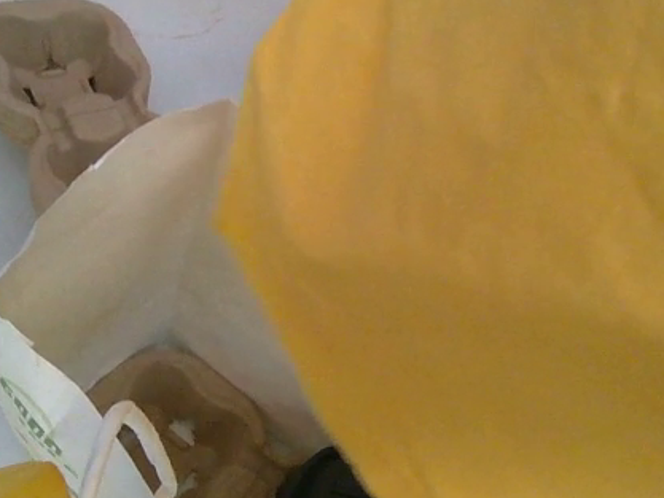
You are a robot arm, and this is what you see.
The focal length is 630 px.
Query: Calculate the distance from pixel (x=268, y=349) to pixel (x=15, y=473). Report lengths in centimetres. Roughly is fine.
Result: ~26 cm
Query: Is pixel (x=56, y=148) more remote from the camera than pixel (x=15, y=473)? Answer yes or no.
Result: yes
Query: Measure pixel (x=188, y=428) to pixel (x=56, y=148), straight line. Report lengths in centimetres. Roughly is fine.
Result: ~20 cm
